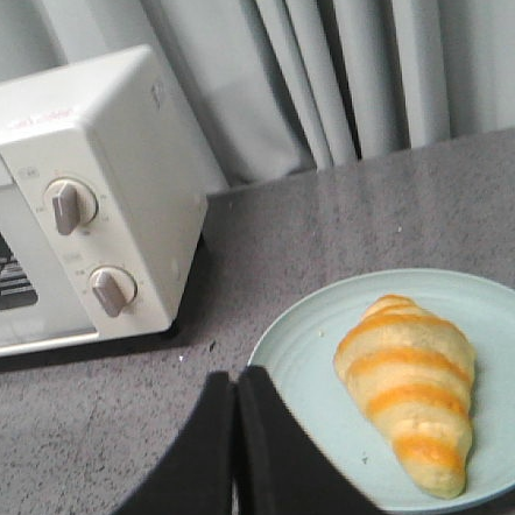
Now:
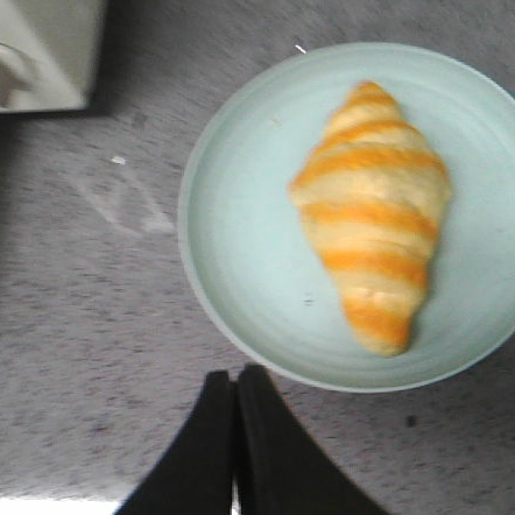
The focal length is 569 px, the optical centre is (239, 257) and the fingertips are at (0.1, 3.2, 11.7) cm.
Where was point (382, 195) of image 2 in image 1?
[408, 342]
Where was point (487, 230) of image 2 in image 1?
out of view
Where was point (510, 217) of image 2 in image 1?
out of view
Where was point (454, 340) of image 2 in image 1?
[513, 476]
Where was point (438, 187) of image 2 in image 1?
[459, 343]
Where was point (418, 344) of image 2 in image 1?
[478, 485]
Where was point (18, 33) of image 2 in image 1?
[131, 258]
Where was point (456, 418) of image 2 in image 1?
out of view
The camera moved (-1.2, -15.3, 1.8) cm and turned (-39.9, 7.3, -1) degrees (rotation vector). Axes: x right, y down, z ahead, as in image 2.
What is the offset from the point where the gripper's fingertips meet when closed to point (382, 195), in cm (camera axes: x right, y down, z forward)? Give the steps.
Match in image 1: (408, 342)
Lens distortion: small
Without the rotation = (408, 342) rotated by (39.9, -7.3, 1) degrees = (350, -84)
Disparity in y = -84 - 195 = -279 px
Pixels from centre = -84 - 257 = -341 px
Depth = (focal length * move down - pixels from centre * move ahead) / disparity = (569 * (-15.3) - (-341) * 1.8) / (-279) = (-8705.7 - (-613.8)) / (-279) = -8091.9 / (-279) = 29.0 cm
Right of the camera = (x - centre x) * depth / focal length = (382 - 239) * 29.0 / 569 = 7.3 cm
Down from the camera = (y - centre y) * depth / focal length = (195 - 257) * 29.0 / 569 = -3.2 cm
Offset = (right, down, depth) - fingertips = (7.3, -3.2, 29.0) - (0.1, 3.2, 11.7) = (7.2, -6.4, 17.3) cm
If I closed now, would that point be between the fingertips? no
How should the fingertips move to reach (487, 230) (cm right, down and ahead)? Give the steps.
Match in image 1: out of view, so can't triangulate
Depth ≈ 32.0 cm
Right of the camera = (x - centre x) * depth / focal length = (487 - 239) * 32.0 / 569 = 13.9 cm
Down from the camera = (y - centre y) * depth / focal length = (230 - 257) * 32.0 / 569 = -1.5 cm
Offset = (right, down, depth) - fingertips = (13.9, -1.5, 32.0) - (0.1, 3.2, 11.7) = (13.8, -4.7, 20.3) cm
If I closed now, would that point be between the fingertips? no
